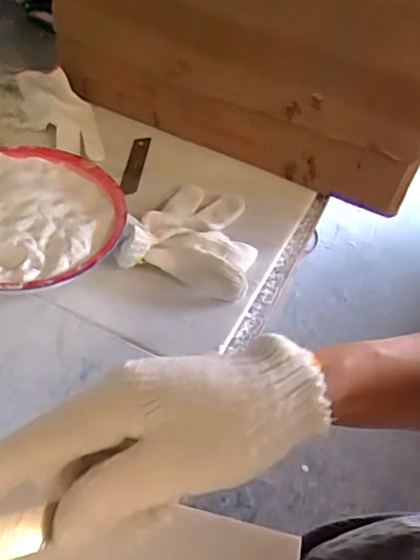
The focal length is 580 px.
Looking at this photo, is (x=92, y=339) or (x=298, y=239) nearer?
(x=92, y=339)

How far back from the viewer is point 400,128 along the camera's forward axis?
524 millimetres

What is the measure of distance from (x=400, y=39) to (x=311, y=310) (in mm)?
1255

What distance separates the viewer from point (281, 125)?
1.845 feet

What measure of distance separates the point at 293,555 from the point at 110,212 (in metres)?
0.30

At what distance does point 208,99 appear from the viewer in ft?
1.91

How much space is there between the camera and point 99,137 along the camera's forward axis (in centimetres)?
62.0

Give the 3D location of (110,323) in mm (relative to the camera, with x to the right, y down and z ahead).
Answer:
(-80, 35, 458)

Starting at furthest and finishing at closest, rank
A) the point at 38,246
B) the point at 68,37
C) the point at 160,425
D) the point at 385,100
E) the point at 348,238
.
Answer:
the point at 348,238 → the point at 68,37 → the point at 385,100 → the point at 38,246 → the point at 160,425

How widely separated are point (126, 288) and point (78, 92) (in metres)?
0.30

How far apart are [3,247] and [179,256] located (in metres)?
0.14

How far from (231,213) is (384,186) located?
0.15 metres

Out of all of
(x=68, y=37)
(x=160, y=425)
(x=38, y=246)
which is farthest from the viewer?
(x=68, y=37)

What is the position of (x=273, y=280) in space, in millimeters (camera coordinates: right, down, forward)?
(58, 1, 534)

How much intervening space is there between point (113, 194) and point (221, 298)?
130mm

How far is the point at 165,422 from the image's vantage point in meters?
0.24

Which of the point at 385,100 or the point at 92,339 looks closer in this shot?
the point at 92,339

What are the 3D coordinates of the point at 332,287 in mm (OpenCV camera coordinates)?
(351, 22, 1678)

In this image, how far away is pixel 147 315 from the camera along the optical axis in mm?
465

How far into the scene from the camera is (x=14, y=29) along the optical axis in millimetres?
827

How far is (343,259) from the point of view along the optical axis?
1.65m

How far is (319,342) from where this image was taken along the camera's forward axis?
1.70 meters

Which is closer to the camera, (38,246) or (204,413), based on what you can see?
(204,413)
